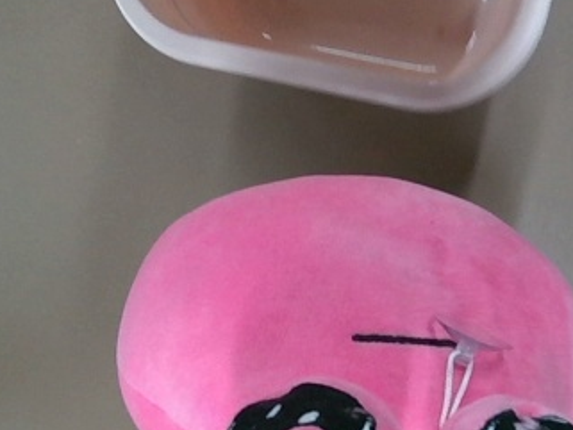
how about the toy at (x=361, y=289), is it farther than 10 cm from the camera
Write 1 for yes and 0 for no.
1
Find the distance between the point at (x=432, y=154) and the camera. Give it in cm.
The camera is 49.0 cm from the point at (x=432, y=154).
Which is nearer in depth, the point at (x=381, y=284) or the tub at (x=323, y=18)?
The closer one is the point at (x=381, y=284).
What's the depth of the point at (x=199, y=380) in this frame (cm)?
Roughly 21.6 cm.
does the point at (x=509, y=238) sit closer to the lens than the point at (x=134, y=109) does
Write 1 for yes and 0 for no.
1
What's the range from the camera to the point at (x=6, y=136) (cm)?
It's roughly 57.5 cm from the lens.
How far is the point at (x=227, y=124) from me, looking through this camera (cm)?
Its depth is about 52.8 cm.
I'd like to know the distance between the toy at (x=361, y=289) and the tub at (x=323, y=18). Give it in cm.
It comes to 32.2 cm.
